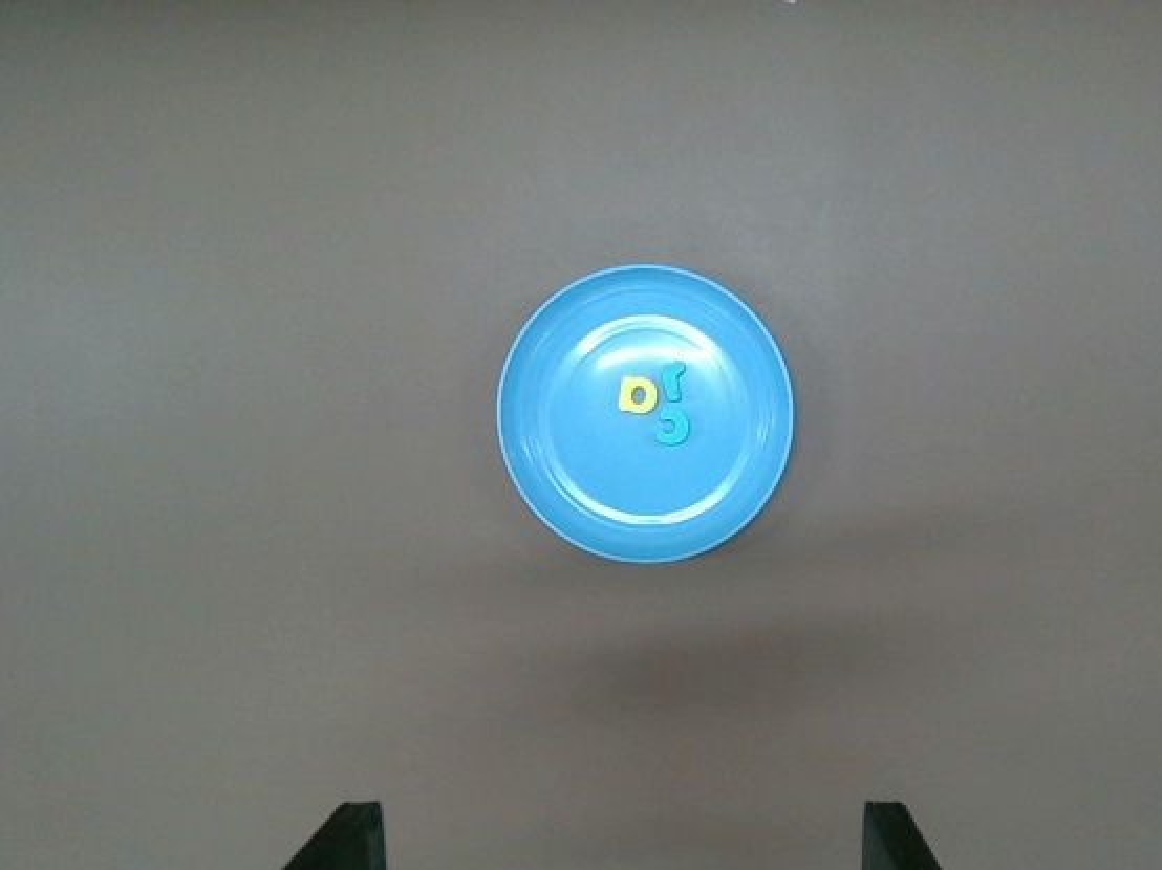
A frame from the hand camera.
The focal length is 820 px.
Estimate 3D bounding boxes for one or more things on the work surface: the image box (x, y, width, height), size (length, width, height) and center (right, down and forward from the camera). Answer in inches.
blue plate: [497, 264, 296, 298], [7.6, 7.6, 0.8], [1.7, -0.5, 22.0] in

